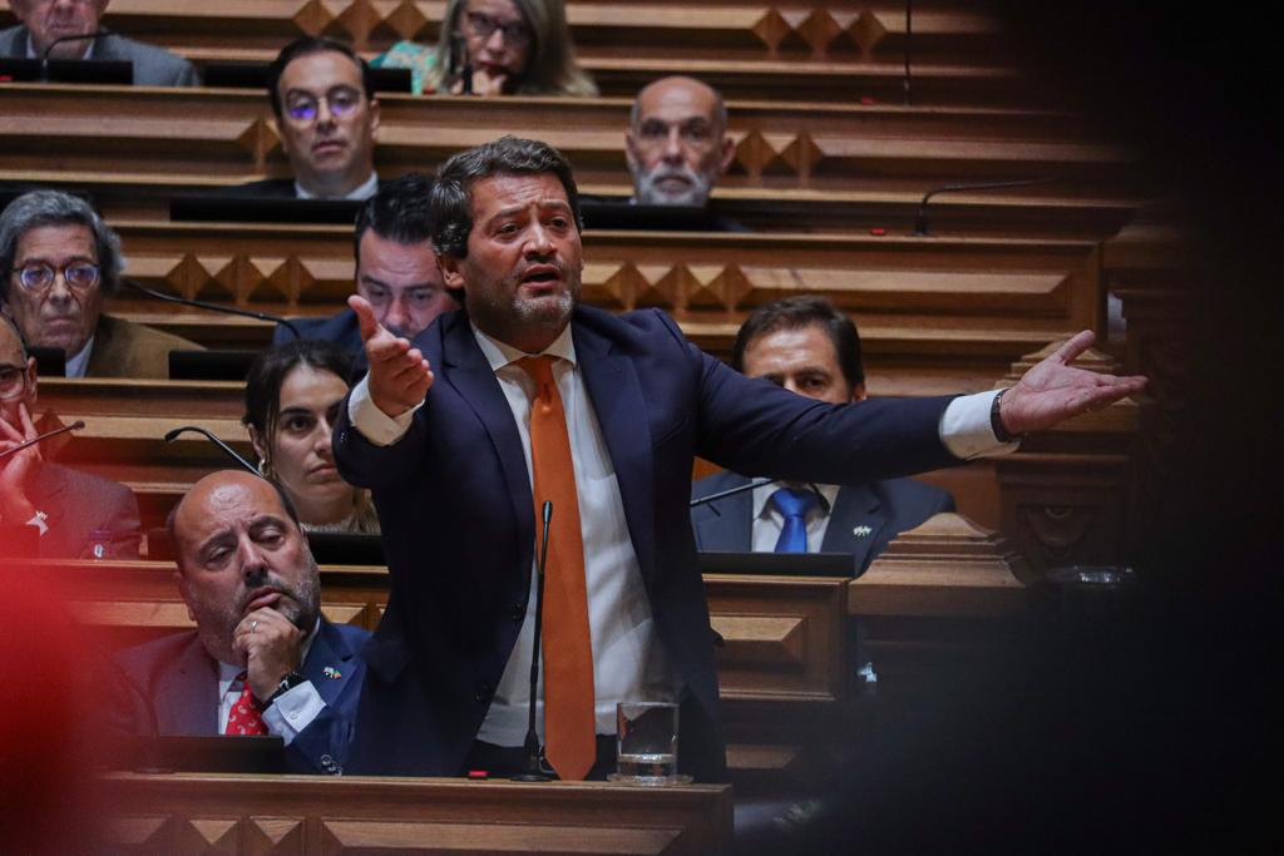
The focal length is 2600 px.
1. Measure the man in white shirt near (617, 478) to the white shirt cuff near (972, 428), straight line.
0.43 m.
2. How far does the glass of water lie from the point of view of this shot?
2.82 m.
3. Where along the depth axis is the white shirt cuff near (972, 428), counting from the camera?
2.91 m.
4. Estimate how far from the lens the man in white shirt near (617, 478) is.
3.06 m.
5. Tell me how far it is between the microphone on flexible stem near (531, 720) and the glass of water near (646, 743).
0.14 m.
